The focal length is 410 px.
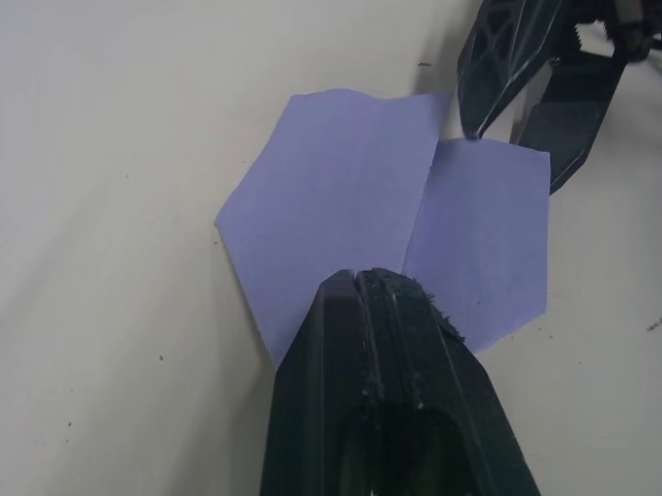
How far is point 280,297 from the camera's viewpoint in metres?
0.126

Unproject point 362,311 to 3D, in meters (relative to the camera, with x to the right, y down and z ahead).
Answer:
(0.005, 0.011, 0.068)

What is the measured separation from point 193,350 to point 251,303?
0.077ft

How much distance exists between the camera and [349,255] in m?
0.121

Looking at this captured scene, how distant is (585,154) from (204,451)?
17.3 cm

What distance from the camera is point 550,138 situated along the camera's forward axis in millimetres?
161

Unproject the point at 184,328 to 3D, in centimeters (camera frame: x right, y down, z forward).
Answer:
(-4.8, 2.6, 13.2)

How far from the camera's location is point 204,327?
13.1 cm

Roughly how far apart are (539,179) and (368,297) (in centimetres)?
11.3

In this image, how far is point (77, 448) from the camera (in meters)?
0.115

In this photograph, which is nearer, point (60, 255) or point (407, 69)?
point (60, 255)

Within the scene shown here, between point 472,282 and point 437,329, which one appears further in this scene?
point 472,282

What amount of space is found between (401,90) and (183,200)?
0.111 m

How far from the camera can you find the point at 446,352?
63 millimetres

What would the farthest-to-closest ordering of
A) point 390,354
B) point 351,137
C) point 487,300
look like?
point 351,137
point 487,300
point 390,354

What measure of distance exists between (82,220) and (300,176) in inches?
3.43

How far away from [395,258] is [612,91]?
0.419 feet

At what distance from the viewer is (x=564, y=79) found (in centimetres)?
16.6

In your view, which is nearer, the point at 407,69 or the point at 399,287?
the point at 399,287

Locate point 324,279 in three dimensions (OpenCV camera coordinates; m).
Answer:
(-0.002, 0.010, 0.120)

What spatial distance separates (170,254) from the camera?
14.5 centimetres

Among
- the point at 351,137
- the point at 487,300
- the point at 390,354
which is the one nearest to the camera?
the point at 390,354

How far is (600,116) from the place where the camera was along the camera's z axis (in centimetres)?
16.5
